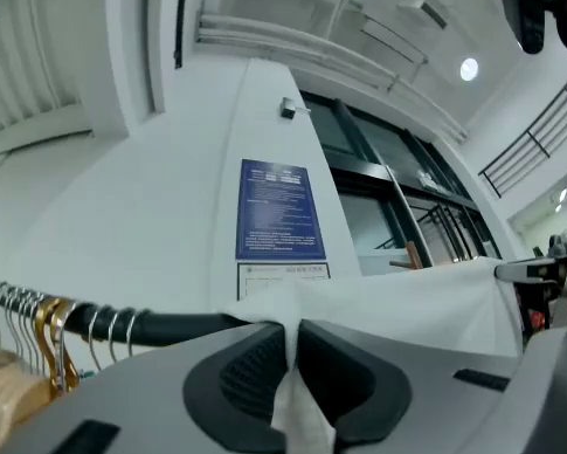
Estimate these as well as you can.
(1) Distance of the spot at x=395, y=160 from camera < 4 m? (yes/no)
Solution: yes
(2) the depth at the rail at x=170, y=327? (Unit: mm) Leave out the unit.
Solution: 98
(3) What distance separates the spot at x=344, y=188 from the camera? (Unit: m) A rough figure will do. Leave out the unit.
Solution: 1.48
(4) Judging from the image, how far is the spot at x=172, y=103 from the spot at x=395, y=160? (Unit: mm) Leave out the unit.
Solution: 2837
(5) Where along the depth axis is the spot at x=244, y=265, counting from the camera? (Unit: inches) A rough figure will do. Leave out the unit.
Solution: 20
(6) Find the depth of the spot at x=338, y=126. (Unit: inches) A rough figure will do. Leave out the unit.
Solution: 93
